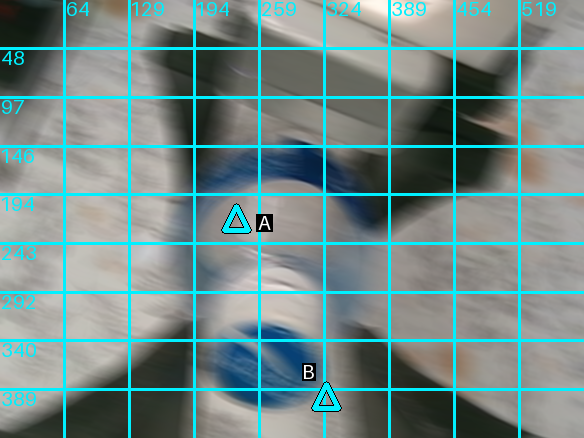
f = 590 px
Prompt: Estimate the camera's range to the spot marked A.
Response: 0.166 m.

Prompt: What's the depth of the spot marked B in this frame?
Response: 0.437 m.

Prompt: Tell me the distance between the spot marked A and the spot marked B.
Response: 0.306 m.

